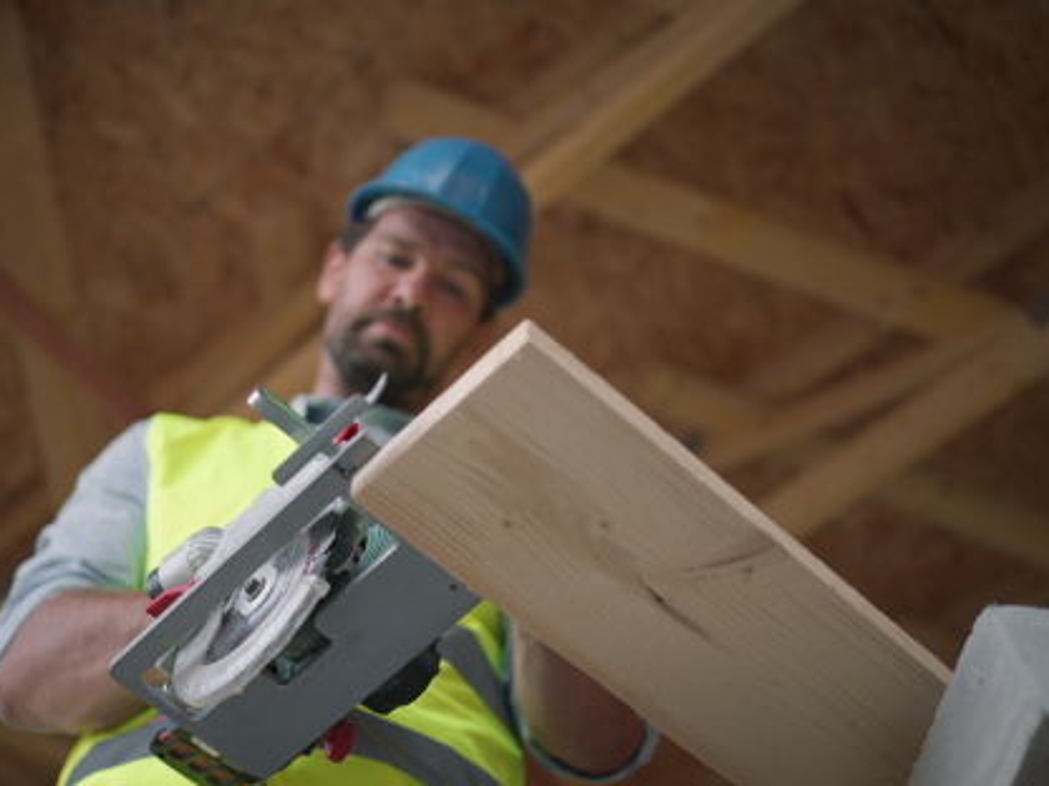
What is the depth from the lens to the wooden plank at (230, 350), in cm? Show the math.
Edges: (158, 408), (314, 292)
True size parallel to the image plane ≈ 42.8 cm
Size in pixels = √((314 − 158)² + (408 − 292)²) = 194 px
Focal length ≈ 1470 px
Depth = focal length × true size / size in pixels = 1470 × 42.8 / 194 = 324.3 cm
